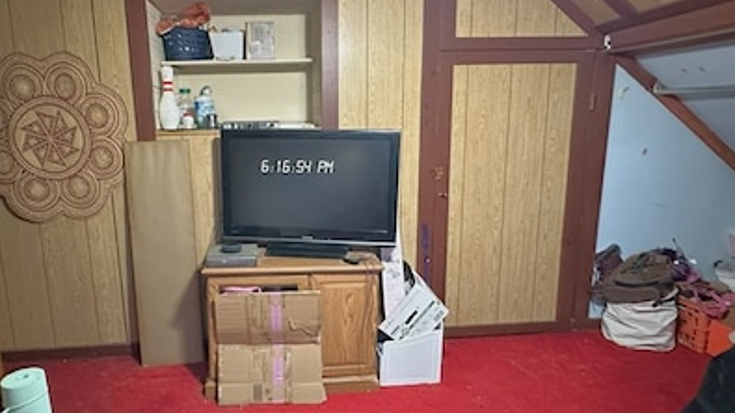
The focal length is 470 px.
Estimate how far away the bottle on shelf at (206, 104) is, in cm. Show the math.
Opposite edges: (204, 85), (210, 128)
Actual size ≈ 25.3 cm
Size in pixels = √((210 - 204)² + (128 - 85)²) = 43 px
Distance = focal length × actual size / size in pixels = 470 × 25.3 / 43 = 276.5 cm
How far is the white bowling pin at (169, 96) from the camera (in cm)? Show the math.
Opposite edges: (169, 64), (169, 130)
Actual size ≈ 37.4 cm
Size in pixels = 130 - 64 = 66 px
Distance = focal length × actual size / size in pixels = 470 × 37.4 / 66 = 266.3 cm
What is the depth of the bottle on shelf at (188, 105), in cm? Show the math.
Opposite edges: (185, 86), (187, 129)
Actual size ≈ 25.4 cm
Size in pixels = √((187 - 185)² + (129 - 86)²) = 43 px
Distance = focal length × actual size / size in pixels = 470 × 25.4 / 43 = 277.6 cm
